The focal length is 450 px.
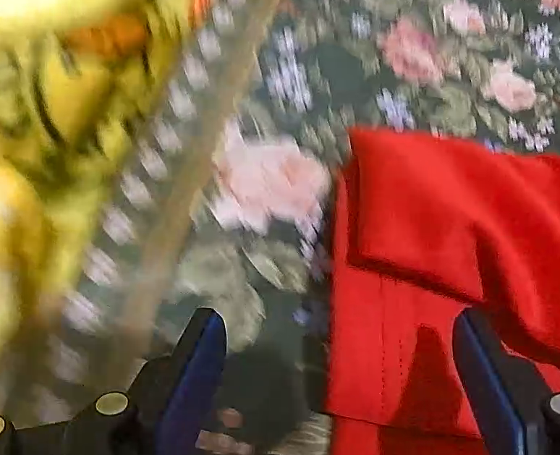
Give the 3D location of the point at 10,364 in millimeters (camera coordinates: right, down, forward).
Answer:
(-92, 46, 125)

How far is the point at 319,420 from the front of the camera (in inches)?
5.33

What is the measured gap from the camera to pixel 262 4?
22.7 cm

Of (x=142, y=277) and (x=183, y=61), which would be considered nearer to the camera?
(x=142, y=277)

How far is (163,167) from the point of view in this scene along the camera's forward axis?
7.29 inches

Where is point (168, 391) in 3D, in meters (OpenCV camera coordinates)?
(-0.022, 0.032, 0.081)

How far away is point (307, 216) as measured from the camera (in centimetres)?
18.5

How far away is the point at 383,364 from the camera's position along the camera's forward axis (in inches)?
4.98

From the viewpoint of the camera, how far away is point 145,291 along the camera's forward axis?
153 millimetres

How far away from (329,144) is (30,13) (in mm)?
147

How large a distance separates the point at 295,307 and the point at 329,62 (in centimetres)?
13.6

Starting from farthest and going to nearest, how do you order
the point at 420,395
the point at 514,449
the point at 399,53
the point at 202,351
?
the point at 399,53 → the point at 420,395 → the point at 202,351 → the point at 514,449

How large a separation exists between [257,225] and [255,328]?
4.2 centimetres

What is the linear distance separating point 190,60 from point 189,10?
0.029m

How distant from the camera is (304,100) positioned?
0.217 meters

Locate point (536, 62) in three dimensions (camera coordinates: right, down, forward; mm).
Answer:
(177, -116, 257)

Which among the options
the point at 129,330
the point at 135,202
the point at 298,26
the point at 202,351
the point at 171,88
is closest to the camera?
the point at 202,351

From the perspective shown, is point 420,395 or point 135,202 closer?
point 420,395

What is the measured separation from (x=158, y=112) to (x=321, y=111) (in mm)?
81

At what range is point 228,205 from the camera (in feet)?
0.592

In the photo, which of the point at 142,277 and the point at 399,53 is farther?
the point at 399,53

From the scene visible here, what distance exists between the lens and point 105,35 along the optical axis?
6.07 inches
